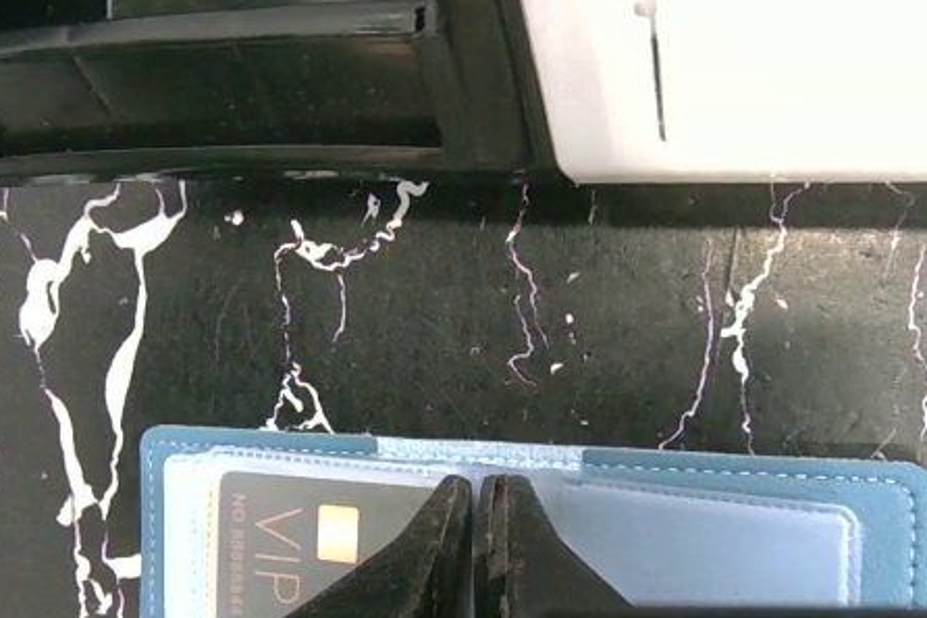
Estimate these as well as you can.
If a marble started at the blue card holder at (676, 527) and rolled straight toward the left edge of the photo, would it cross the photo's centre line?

yes

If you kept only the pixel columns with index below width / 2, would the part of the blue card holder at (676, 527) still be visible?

no

